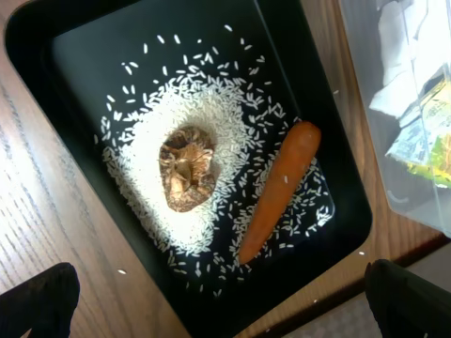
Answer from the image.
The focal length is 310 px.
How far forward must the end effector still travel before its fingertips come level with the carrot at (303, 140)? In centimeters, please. 16.5 cm.
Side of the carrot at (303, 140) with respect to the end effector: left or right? Going by the photo, right.
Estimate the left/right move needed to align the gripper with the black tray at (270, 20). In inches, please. 1.5 in to the right or so.
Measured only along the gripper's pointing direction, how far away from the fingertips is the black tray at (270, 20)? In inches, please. 8.0 in.
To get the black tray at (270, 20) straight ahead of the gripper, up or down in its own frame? The gripper should go up.
